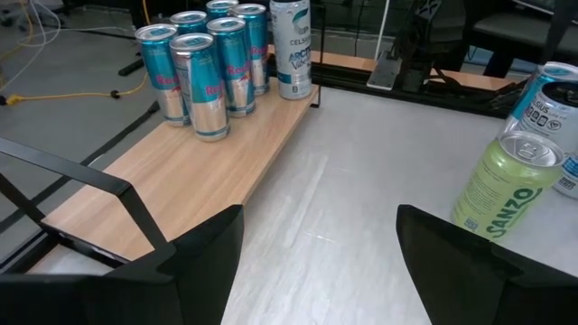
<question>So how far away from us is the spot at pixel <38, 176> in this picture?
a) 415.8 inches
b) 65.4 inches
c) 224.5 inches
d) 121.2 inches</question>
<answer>b) 65.4 inches</answer>
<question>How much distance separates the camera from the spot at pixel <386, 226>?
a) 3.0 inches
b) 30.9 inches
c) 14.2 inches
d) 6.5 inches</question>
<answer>c) 14.2 inches</answer>
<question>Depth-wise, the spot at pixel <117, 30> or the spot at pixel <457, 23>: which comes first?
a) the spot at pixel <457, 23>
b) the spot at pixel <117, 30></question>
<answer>a) the spot at pixel <457, 23></answer>
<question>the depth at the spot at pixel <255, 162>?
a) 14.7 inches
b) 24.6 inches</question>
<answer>a) 14.7 inches</answer>
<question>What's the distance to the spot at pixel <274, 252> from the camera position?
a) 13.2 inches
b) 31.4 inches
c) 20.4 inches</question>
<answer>a) 13.2 inches</answer>
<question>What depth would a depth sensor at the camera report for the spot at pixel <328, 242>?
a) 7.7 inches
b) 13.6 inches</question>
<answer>b) 13.6 inches</answer>
